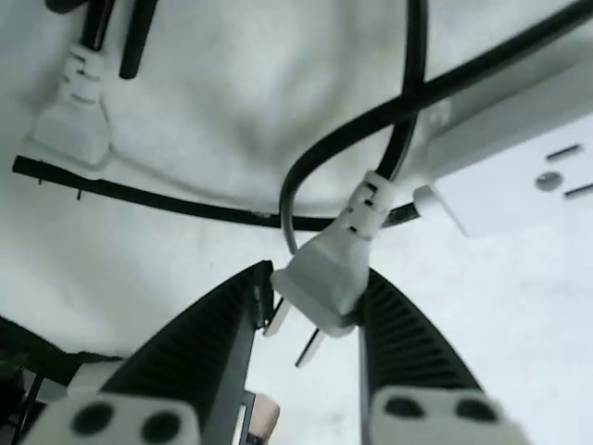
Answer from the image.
From the lens, the plug at (326, 262) is about 11 centimeters away.
Point (27, 164) has a depth from the camera of 14 centimeters.
Along the depth axis, point (87, 149) lies beyond point (198, 19) by 3 centimeters.
